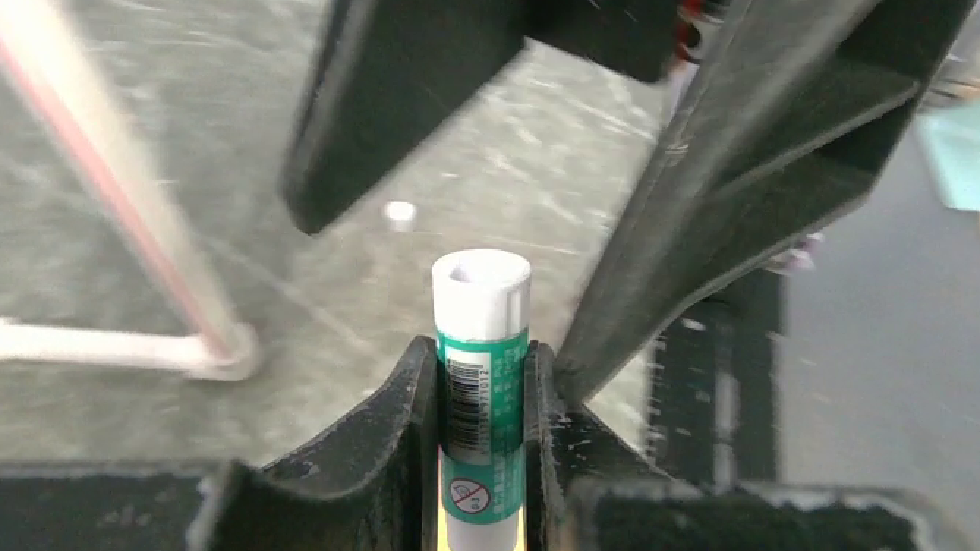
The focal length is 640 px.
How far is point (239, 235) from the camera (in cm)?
54.2
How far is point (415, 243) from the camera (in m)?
0.57
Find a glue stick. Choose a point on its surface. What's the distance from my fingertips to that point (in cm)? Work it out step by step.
Where the fingertips would meet: pixel (490, 352), depth ≈ 14.9 cm
Glue stick: pixel (481, 277), depth ≈ 12.2 cm
Forward = object depth - fingertip depth = 12.2 - 14.9 = -2.7 cm
Right of the fingertips ≈ -0.1 cm
Down from the fingertips ≈ -1.8 cm
Straight-line distance = √(forward² + right² + down²) = √((-2.7)² + (-0.1)² + (-1.8)²) = 3.2 cm
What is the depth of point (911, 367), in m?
0.60
